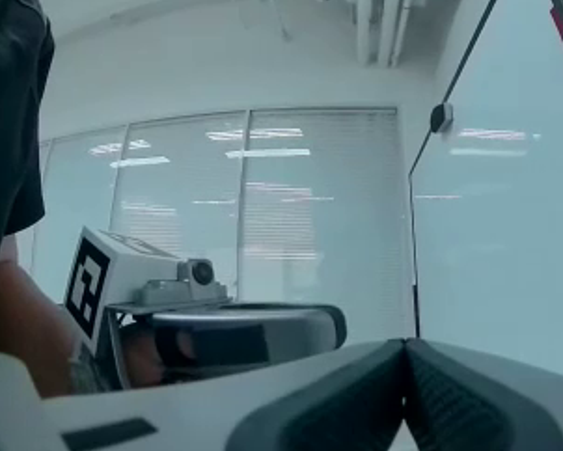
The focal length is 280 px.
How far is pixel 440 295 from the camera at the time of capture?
0.849 metres

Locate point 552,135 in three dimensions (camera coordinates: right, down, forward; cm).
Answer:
(33.0, -11.6, 22.8)

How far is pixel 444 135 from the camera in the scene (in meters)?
0.727

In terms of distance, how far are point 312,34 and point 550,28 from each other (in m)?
2.311

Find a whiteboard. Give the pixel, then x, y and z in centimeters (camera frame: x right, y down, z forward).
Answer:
[521, 228], at (36.7, 1.2, 33.0)

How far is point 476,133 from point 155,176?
2262 millimetres

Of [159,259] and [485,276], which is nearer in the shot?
[159,259]

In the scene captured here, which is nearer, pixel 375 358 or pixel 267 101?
pixel 375 358

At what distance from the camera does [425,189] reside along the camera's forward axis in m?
1.027

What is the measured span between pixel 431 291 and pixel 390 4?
5.498ft

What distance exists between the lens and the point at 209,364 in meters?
0.149

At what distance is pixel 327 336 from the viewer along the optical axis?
14.0cm

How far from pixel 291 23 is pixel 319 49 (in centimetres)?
40.9

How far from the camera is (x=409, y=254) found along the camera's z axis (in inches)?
64.50

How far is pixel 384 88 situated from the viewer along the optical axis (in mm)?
1847

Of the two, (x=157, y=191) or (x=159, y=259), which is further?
(x=157, y=191)

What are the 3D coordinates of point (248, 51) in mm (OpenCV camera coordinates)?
(-359, -1421, 2218)

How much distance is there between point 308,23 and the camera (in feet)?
6.929
